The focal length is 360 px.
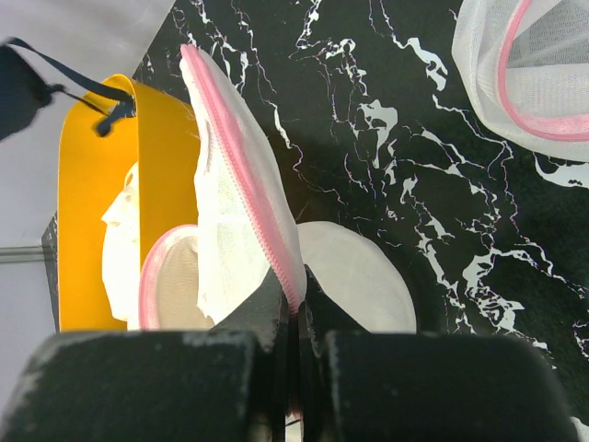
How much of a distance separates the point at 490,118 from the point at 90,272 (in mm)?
468

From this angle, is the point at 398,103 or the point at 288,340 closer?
the point at 288,340

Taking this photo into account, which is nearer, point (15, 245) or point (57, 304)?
point (57, 304)

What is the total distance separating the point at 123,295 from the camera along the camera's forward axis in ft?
1.36

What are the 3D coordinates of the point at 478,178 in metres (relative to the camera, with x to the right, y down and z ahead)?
(0.124, -0.032, 0.247)

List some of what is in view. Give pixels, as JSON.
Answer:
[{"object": "bra", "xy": [17, 88]}]

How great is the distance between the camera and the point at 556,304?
0.22m

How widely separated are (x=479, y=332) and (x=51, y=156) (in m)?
0.75

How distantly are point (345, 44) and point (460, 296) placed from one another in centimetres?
23.2

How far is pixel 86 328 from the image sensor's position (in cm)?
44.2

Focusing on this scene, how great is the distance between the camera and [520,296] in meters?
0.23

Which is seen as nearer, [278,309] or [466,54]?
[278,309]

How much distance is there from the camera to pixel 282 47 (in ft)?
1.20

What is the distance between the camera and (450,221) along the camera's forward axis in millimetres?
258

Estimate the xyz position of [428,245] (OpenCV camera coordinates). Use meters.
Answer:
(0.097, 0.015, 0.268)

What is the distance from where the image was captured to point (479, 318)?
245 millimetres

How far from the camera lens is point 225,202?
213mm

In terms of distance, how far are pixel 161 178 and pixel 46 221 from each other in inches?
26.85
